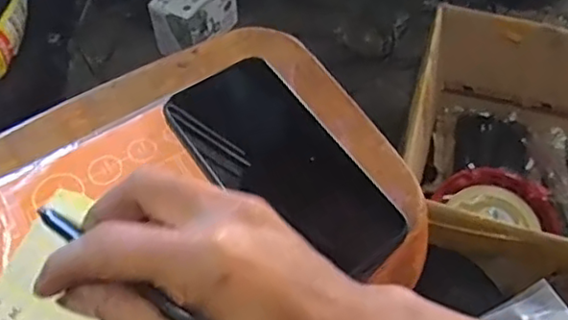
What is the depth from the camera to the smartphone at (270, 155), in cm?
40.4
